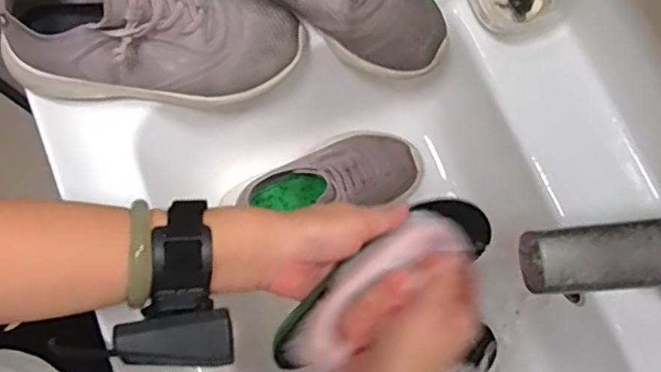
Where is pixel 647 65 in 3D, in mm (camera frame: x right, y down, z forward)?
(268, -103, 505)

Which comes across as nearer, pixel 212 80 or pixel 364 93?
pixel 212 80

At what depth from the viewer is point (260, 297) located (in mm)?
560

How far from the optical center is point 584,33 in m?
0.52

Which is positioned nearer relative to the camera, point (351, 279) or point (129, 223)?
point (129, 223)

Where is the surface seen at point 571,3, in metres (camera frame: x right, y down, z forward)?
(0.207, -0.158, 0.510)

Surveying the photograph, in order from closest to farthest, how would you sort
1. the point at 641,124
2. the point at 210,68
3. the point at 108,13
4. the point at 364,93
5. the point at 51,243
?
the point at 51,243 < the point at 108,13 < the point at 210,68 < the point at 641,124 < the point at 364,93

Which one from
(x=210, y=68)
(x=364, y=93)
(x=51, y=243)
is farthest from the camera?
(x=364, y=93)

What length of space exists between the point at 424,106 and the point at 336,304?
0.28 meters

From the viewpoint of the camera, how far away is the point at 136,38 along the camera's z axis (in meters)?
0.42

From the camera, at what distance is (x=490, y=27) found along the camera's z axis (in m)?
0.54

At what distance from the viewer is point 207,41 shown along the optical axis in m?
0.45

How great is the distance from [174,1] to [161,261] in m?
0.20

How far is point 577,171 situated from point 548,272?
0.866 feet

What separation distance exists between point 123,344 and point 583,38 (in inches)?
17.40

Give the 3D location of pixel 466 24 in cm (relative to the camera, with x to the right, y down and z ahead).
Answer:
(12.1, -14.5, 52.7)

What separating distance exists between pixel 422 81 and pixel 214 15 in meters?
0.24

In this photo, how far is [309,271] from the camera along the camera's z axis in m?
0.40

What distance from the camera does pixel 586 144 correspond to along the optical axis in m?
0.54

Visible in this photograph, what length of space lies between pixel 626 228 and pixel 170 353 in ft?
0.88

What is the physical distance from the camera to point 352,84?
1.976ft

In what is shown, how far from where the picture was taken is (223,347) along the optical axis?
36.4 centimetres

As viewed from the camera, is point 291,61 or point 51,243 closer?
point 51,243
